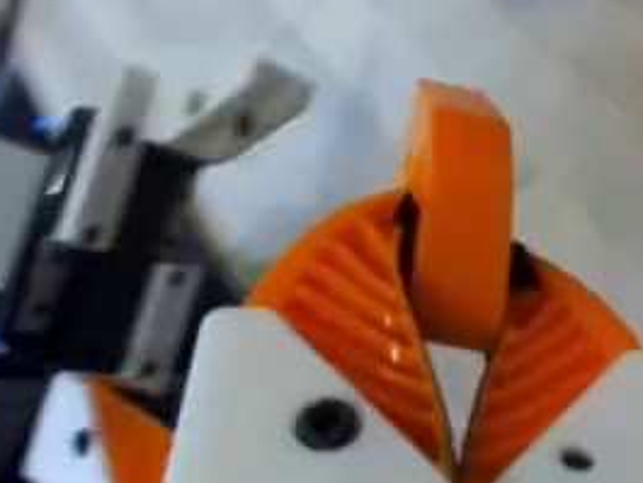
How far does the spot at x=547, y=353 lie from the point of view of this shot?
16.3 cm
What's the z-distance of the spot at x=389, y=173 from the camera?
49.7 cm
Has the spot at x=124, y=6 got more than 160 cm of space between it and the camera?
No
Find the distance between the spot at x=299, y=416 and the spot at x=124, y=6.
62.8 cm
